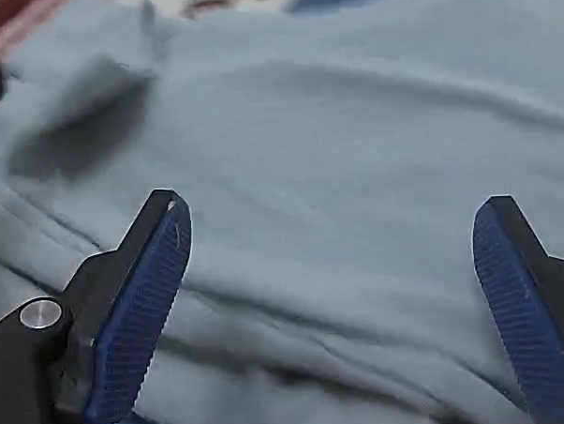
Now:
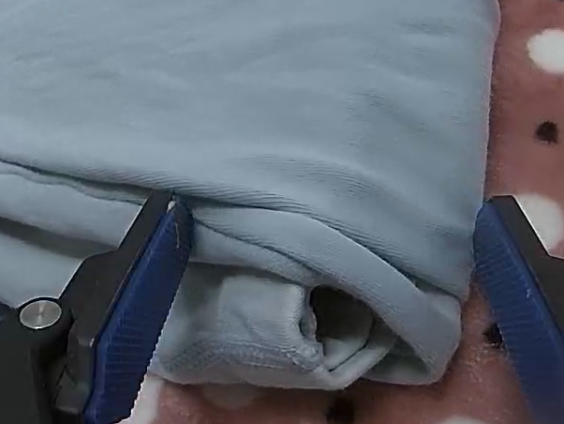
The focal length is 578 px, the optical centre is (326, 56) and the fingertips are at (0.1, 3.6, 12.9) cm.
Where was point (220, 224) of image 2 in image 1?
[357, 356]
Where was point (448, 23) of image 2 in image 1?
[560, 171]
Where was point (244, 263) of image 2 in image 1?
[379, 391]
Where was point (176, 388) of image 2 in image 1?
out of view
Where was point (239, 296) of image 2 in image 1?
[374, 421]
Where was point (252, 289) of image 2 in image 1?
[387, 416]
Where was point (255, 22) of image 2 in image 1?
[377, 151]
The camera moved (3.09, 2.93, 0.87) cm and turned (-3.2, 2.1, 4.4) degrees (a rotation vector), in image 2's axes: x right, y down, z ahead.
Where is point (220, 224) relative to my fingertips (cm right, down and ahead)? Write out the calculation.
Match in image 1: (357, 356)
Lens distortion: too large to triangulate
Estimated depth ≈ 11.4 cm
Right of the camera ≈ -2.2 cm
Down from the camera ≈ 3.5 cm
Offset = (right, down, depth) - fingertips = (-2.2, 3.5, 11.4) - (0.1, 3.6, 12.9) = (-2.3, -0.1, -1.5) cm
Between the fingers? maybe
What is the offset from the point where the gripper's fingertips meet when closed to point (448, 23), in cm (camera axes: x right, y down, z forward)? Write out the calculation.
Match in image 1: (560, 171)
Lens distortion: too large to triangulate
Estimated depth ≈ 14.0 cm
Right of the camera = (x - centre x) * depth / focal length = (448 - 326) * 14.0 / 578 = 3.0 cm
Down from the camera = (y - centre y) * depth / focal length = (23 - 56) * 14.0 / 578 = -0.8 cm
Offset = (right, down, depth) - fingertips = (3.0, -0.8, 14.0) - (0.1, 3.6, 12.9) = (2.9, -4.4, 1.1) cm
Between the fingers? no
